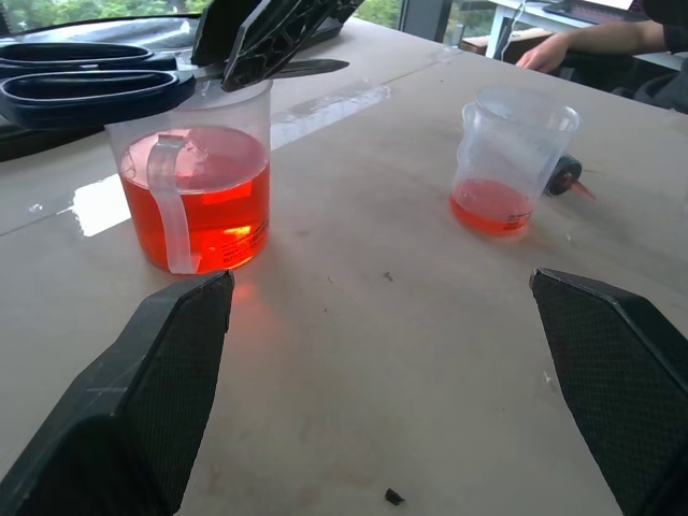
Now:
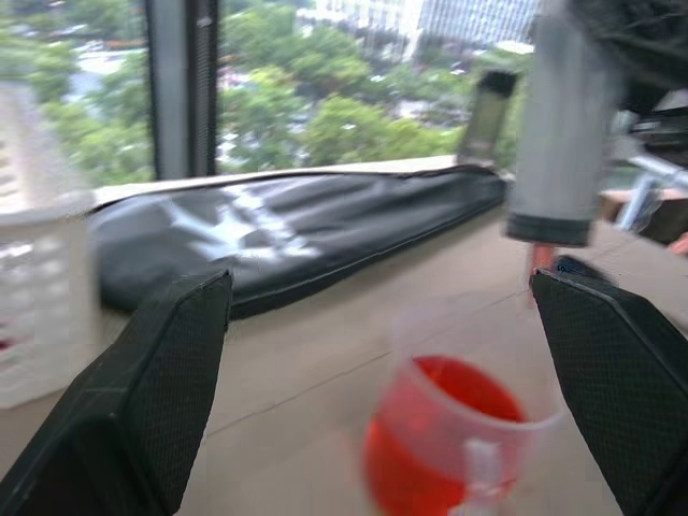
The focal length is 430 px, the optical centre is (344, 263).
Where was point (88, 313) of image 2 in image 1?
out of view
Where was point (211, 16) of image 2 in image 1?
out of view
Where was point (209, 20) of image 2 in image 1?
out of view
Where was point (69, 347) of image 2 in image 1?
out of view
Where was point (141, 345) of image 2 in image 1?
on the gripper
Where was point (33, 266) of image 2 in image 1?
out of view
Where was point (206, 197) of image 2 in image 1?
out of view
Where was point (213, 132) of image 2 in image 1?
out of view
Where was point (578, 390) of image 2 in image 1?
on the gripper
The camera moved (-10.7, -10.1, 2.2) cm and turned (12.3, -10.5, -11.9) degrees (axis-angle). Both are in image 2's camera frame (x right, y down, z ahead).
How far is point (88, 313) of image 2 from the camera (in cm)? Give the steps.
In image 1: out of view, so can't triangulate
Estimated depth ~ 24.0 cm
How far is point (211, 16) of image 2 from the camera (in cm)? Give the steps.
In image 1: out of view, so can't triangulate
Estimated depth ~ 62.1 cm
